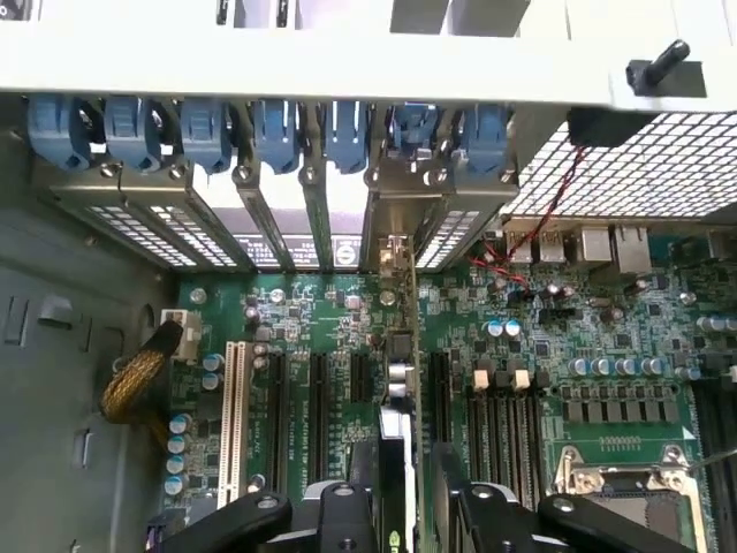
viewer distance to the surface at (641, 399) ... 24.0 centimetres
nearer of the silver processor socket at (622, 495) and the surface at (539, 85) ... The surface at (539, 85)
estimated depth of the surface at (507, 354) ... 24.2 centimetres
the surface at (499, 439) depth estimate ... 23.0 centimetres
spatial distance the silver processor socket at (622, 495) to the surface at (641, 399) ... 5.1 centimetres
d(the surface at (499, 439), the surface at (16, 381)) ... 20.3 centimetres
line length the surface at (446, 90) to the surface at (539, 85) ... 2.2 centimetres
